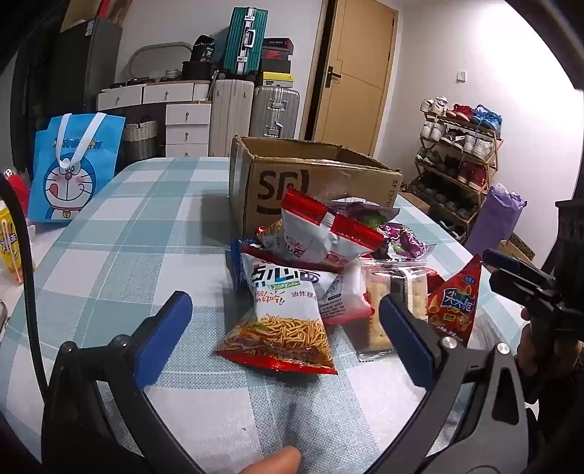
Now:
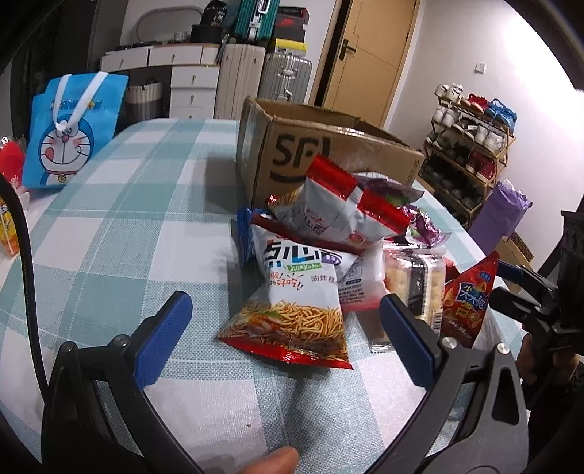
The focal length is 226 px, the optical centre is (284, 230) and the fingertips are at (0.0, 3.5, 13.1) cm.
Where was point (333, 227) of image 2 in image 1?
[311, 250]
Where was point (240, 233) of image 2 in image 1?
[234, 262]
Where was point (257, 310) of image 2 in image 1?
[247, 324]
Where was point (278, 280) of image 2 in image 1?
[263, 298]
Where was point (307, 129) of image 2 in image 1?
[286, 165]
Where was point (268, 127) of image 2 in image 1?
[251, 166]
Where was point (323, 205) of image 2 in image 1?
[298, 231]
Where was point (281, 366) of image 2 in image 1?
[272, 375]
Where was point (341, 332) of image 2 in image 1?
[323, 341]
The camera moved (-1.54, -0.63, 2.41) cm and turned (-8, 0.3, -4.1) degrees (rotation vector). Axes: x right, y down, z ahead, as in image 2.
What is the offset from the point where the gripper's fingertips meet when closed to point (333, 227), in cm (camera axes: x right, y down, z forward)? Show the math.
In image 1: (311, 250)
Lens distortion: small
Corrected for the turn = (311, 250) rotated by (8, -0.3, 4.1) degrees = (309, 220)
Shift in x = 309 − 333 = -24 px
Pixels from centre = 309 − 284 = 25 px
Depth = (focal length × move right − pixels from centre × move ahead) ÷ shift = (226 × (-1.54) − 25 × 2.41) ÷ (-24) = (-348.04 − 60.25) ÷ (-24) = -408.29 ÷ (-24) = 17.0 cm
Right of the camera = (x − centre x) × depth ÷ focal length = (333 − 284) × 17.0 ÷ 226 = 3.7 cm
Down from the camera = (y − centre y) × depth ÷ focal length = (227 − 230) × 17.0 ÷ 226 = -0.2 cm
From the fingertips = (right, down, depth) − fingertips = (3.7, -0.2, 17.0) − (0.0, 3.5, 13.1) = (3.7, -3.7, 3.9) cm
Is that point where the fingertips would close? no
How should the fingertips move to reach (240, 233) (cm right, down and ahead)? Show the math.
In image 1: (234, 262)
Lens distortion: small
Corrected for the turn = (234, 262) rotated by (8, -0.3, 4.1) degrees = (232, 227)
Shift in x = 232 − 240 = -8 px, too small to triangulate
Estimated depth ≈ 22.6 cm
Right of the camera = (x − centre x) × depth ÷ focal length = (240 − 284) × 22.6 ÷ 226 = -4.4 cm
Down from the camera = (y − centre y) × depth ÷ focal length = (233 − 230) × 22.6 ÷ 226 = 0.3 cm
From the fingertips = (right, down, depth) − fingertips = (-4.4, 0.3, 22.6) − (0.0, 3.5, 13.1) = (-4.4, -3.2, 9.5) cm
Is that point where the fingertips would close? no
